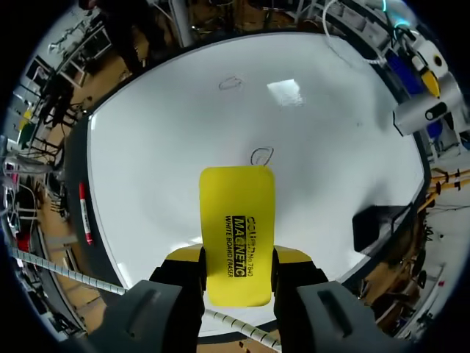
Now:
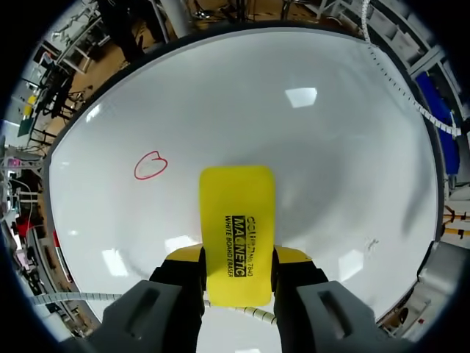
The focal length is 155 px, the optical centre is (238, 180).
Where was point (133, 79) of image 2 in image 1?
[200, 52]
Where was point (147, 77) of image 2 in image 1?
[212, 51]
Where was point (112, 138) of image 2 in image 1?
[194, 76]
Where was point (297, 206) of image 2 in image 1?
[308, 97]
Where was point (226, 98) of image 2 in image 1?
[264, 61]
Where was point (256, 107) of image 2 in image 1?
[279, 64]
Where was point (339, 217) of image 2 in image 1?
[330, 104]
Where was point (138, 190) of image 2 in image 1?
[223, 94]
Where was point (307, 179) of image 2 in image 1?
[308, 88]
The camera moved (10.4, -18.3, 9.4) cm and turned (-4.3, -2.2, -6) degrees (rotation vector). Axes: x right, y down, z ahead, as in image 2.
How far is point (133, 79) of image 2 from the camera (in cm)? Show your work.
In image 1: (200, 52)
Lens distortion: too large to triangulate
Depth by eye ≈ 14.7 cm
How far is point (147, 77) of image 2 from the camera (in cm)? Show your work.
In image 1: (212, 51)
Lens distortion: too large to triangulate
Depth by eye ≈ 14.6 cm
